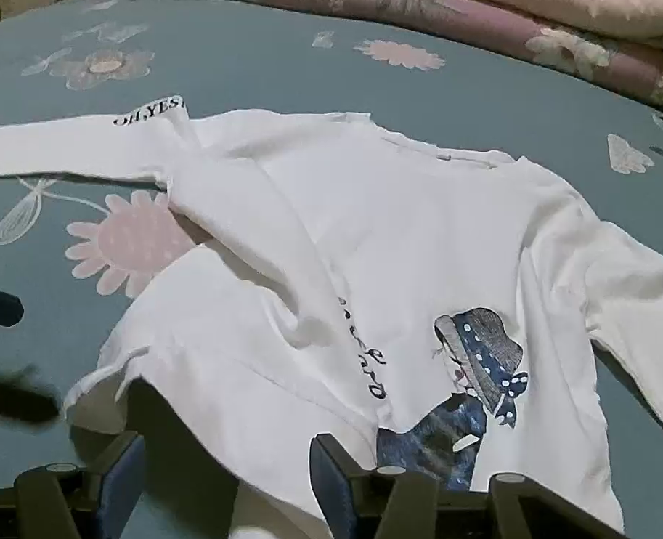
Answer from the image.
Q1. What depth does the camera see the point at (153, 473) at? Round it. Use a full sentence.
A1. Relative to the camera, the point at (153, 473) sits at a depth of 10 inches.

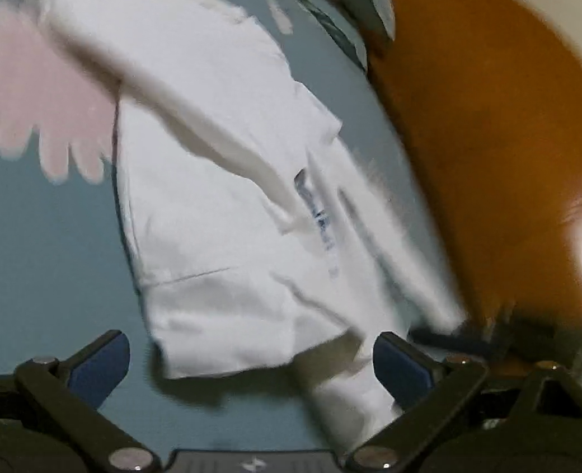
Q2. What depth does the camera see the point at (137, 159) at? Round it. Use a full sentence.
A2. Relative to the camera, the point at (137, 159) sits at a depth of 9 inches.

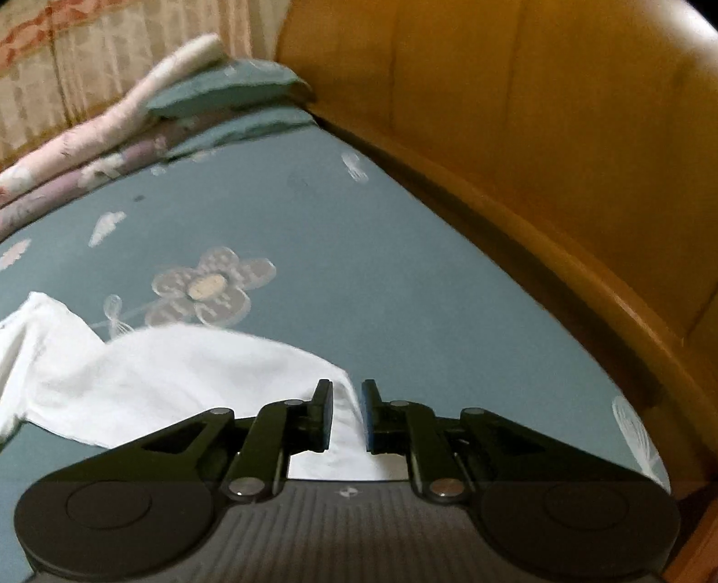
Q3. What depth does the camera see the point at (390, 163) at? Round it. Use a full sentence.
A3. Relative to the camera, the point at (390, 163) sits at a depth of 21 inches.

